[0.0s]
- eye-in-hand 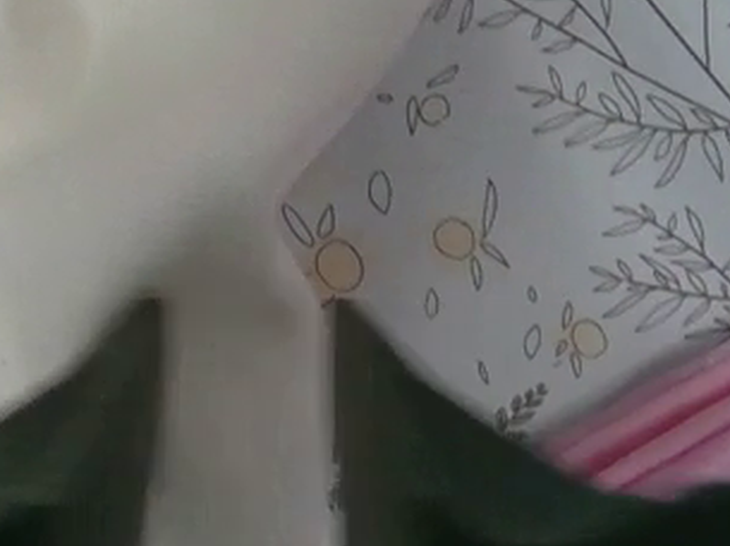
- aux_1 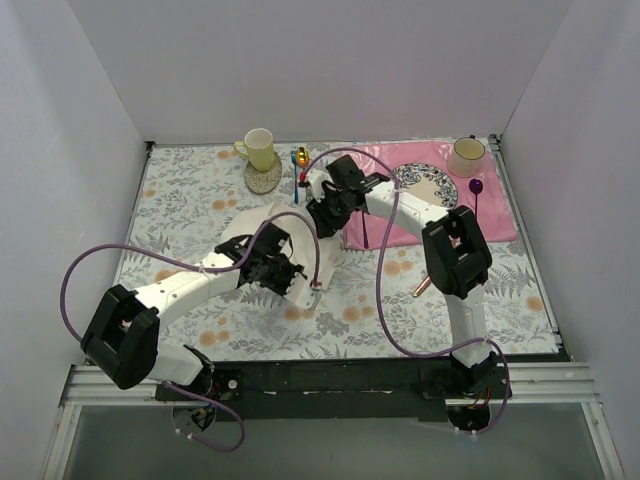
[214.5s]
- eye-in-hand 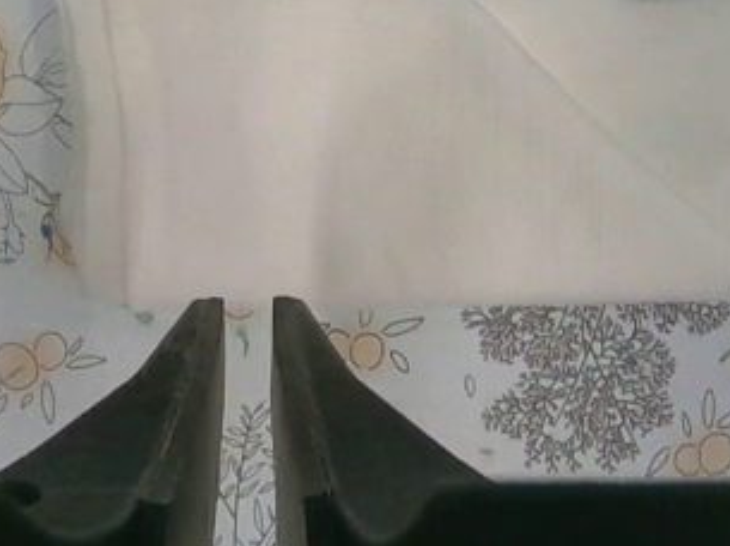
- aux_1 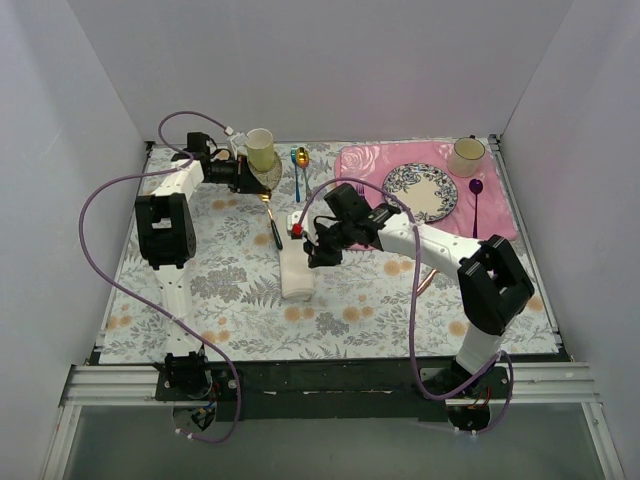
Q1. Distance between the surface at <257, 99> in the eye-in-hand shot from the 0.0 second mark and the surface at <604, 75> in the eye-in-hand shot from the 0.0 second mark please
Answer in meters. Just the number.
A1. 0.066

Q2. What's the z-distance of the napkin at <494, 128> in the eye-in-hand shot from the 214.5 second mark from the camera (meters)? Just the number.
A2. 0.229

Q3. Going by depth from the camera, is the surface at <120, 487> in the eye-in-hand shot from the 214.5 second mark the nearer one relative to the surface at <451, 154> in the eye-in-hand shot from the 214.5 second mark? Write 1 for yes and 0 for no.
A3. 1

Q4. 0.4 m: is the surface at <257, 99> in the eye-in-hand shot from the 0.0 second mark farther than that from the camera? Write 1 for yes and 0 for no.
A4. 0

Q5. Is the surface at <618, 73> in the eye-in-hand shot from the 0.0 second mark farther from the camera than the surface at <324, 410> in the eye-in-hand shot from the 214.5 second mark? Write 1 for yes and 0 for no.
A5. 1

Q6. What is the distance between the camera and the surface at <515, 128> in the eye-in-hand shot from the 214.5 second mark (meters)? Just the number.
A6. 0.229

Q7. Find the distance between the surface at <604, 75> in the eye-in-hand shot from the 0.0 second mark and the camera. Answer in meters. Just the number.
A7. 0.181

